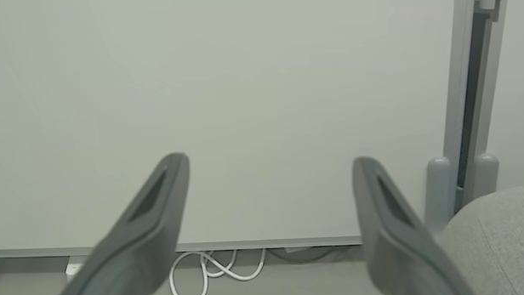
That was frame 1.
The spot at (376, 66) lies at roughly 66 centimeters from the camera.
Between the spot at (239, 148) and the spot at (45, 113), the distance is 35 centimeters.
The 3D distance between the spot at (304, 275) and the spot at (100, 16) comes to 61 centimeters.
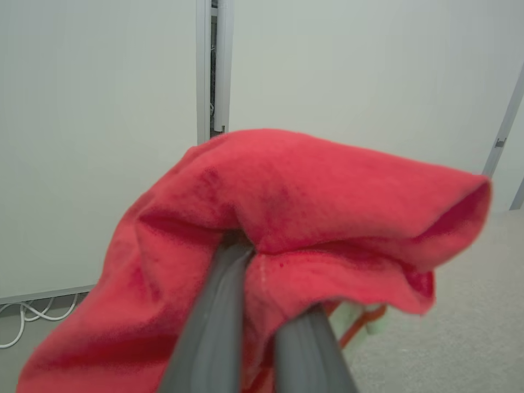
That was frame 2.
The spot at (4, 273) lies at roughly 62 centimeters from the camera.
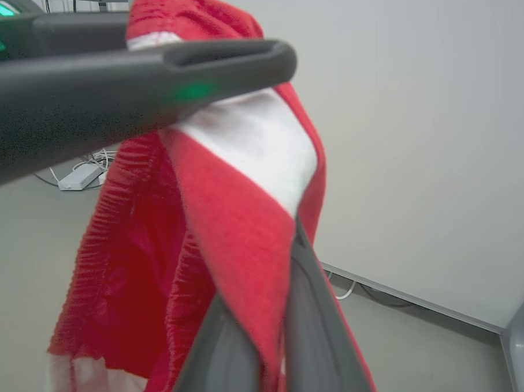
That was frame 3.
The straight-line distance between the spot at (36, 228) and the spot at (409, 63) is 113 centimeters.
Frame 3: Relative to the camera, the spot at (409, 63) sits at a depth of 45 centimeters.
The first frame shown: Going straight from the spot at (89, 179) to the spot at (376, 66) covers 57 centimeters.
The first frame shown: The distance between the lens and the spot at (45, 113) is 75 centimeters.
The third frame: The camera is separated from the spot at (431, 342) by 62 centimeters.
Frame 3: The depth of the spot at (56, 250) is 84 centimeters.
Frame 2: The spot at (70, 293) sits 70 centimeters from the camera.
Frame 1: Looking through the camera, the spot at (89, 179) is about 80 centimeters away.
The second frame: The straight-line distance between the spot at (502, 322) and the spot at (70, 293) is 89 centimeters.
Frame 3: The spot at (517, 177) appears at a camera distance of 44 centimeters.
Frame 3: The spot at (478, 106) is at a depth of 43 centimeters.
